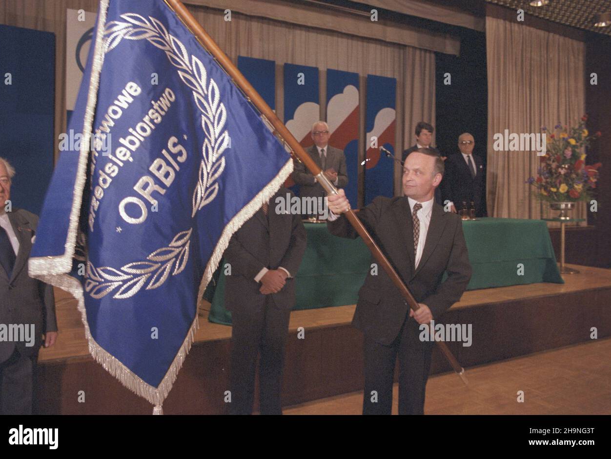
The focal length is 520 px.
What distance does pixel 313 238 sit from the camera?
12.2 ft

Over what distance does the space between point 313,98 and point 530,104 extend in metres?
3.44

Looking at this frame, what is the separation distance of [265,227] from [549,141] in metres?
4.29

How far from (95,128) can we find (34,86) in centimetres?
405

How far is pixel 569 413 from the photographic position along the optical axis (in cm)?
322

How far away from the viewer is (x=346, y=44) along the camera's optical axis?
23.3 ft

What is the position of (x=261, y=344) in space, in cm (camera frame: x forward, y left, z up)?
(257, 21, -56)

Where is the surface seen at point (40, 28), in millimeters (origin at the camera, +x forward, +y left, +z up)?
(5102, 2584, 1962)

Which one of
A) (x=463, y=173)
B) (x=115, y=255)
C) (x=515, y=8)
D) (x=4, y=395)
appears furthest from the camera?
(x=515, y=8)

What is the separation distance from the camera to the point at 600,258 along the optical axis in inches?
308

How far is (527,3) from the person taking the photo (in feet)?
22.3

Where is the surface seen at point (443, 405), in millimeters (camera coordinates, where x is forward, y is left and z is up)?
(3282, -863, -1100)

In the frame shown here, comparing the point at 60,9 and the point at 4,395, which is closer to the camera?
the point at 4,395

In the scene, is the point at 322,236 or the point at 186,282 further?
the point at 322,236

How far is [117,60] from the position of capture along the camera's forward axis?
1629 millimetres

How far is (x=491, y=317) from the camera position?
404 cm

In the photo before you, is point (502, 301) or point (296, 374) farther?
point (502, 301)

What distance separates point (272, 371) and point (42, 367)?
3.58 ft

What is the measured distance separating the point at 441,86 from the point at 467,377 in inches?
208

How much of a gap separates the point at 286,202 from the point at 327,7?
4.82 metres

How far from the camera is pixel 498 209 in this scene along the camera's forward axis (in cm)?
760

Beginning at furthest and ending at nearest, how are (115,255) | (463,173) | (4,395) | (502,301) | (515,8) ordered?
(515,8) → (463,173) → (502,301) → (4,395) → (115,255)

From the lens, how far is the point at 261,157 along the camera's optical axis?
1.80 metres
